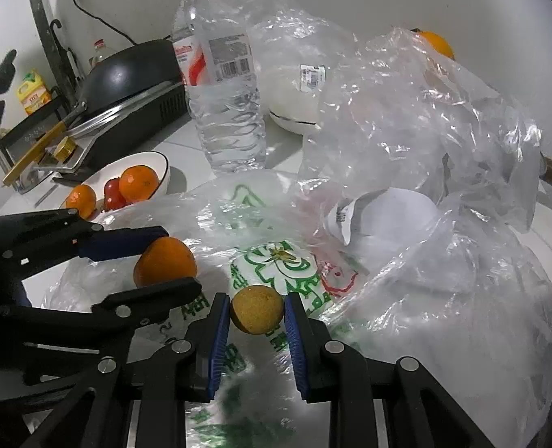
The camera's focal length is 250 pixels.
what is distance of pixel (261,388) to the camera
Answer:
11.8 cm
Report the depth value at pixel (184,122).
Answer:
43.8 cm
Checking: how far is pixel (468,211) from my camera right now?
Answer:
9.7 cm
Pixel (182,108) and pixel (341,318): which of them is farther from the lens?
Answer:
pixel (182,108)
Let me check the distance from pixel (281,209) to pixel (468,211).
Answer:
11.1 cm
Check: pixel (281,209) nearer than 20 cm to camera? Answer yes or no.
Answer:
yes
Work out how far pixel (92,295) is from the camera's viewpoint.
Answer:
15.3 cm
